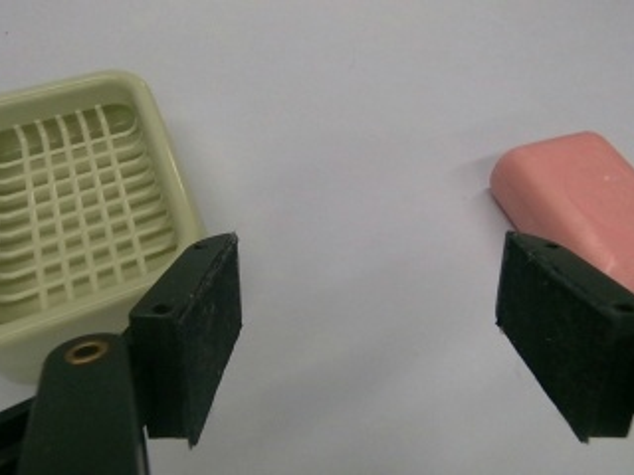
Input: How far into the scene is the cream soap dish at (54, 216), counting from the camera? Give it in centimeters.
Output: I'd say 17.2 centimetres.
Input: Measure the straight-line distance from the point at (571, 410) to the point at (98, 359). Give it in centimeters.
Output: Roughly 7.9 centimetres in a straight line.
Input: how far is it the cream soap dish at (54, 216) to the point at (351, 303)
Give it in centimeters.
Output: My estimate is 12.3 centimetres.
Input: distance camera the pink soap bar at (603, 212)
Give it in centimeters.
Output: I'd say 16.7 centimetres.
